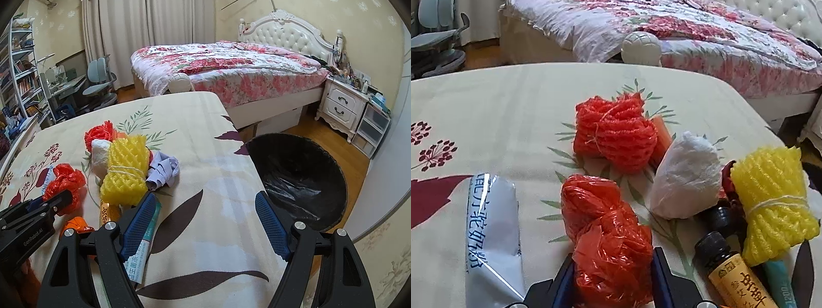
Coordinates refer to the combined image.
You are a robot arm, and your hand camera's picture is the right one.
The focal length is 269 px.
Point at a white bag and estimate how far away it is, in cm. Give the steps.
Location: (687, 179)
Edge pixels: (678, 219), (707, 139)
Apparent size = √((707 - 678)² + (219 - 139)²) = 85 px
Actual size ≈ 5.2 cm
Depth = focal length · actual size / apparent size = 269 · 5.2 / 85 = 16.5 cm
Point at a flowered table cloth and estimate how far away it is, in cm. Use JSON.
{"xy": [435, 118], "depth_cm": 24.0}
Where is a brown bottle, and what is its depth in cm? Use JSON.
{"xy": [737, 284], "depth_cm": 13.0}
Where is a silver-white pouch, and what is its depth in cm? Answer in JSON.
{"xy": [492, 232], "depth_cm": 13.3}
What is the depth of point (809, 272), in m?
0.16
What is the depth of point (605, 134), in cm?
18.1
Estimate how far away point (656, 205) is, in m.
0.17
